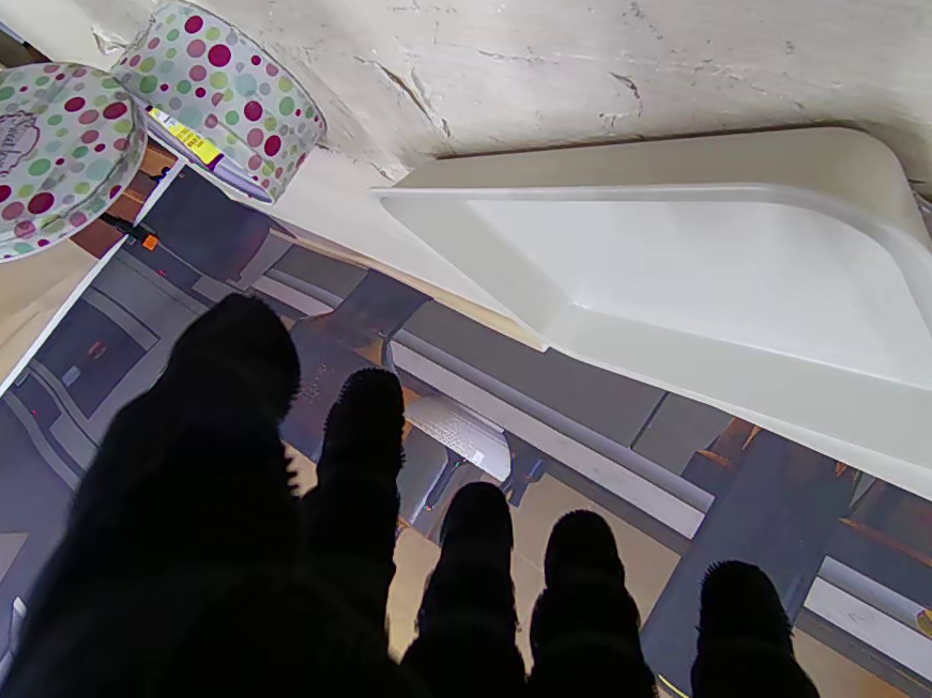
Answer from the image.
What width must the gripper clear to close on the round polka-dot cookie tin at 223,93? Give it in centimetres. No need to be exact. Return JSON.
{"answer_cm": 7}
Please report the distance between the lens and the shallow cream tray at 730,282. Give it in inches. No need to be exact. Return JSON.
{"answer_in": 12}
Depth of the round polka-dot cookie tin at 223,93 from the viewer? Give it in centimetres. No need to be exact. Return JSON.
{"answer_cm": 36}
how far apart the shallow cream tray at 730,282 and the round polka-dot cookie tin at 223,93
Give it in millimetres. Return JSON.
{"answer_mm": 316}
